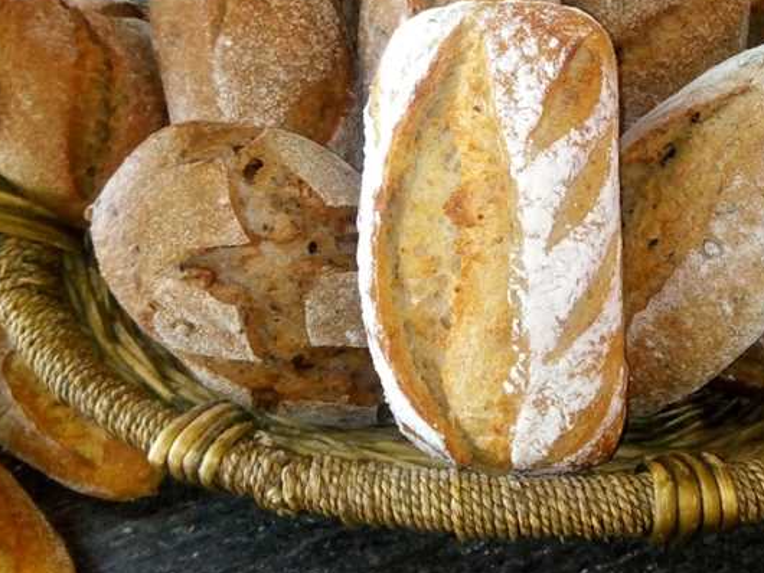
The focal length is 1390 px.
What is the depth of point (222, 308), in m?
0.662
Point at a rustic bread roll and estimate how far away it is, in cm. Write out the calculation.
Pixel: (496, 234)
Opposite edges: (483, 5), (505, 468)
Apparent span = √((505 - 483)² + (468 - 5)²) = 464 px
Real span ≈ 20.6 cm
Depth = focal length · real span / apparent span = 1390 · 20.6 / 464 = 61.7 cm
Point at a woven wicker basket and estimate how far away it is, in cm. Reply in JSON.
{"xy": [428, 494], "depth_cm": 62.1}
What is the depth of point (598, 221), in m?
0.616
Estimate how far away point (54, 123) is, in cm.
73.4
